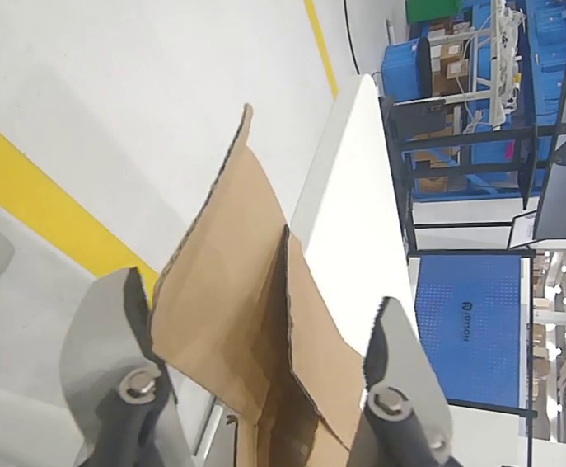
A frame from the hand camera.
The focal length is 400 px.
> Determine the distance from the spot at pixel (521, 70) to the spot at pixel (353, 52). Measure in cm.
168
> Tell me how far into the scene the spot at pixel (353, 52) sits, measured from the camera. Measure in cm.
248
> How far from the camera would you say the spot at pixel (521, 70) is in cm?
329
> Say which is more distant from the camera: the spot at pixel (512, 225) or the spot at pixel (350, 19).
spot at pixel (512, 225)
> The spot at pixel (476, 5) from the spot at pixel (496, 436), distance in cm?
381
